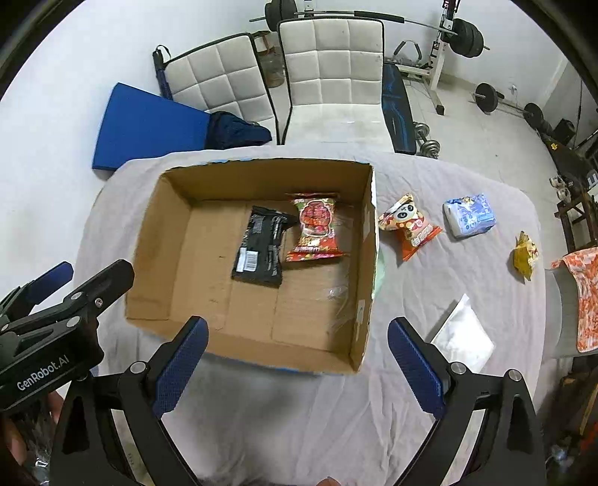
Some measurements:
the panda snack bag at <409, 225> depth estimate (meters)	0.308
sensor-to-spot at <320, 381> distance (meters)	0.304
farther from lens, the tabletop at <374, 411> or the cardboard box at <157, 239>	cardboard box
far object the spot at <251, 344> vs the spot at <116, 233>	spot at <116, 233>
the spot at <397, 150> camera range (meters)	1.111
